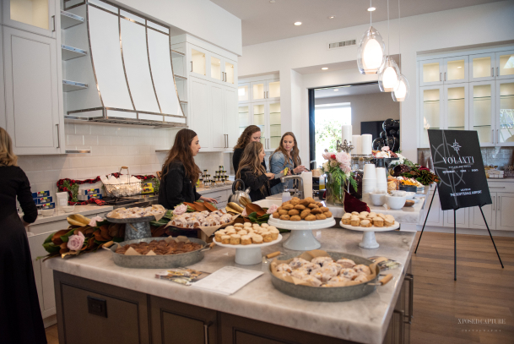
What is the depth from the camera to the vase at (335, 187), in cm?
228.3
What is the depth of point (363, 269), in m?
1.15
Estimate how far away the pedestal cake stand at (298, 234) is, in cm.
161.9
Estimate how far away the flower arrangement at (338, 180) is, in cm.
226.4
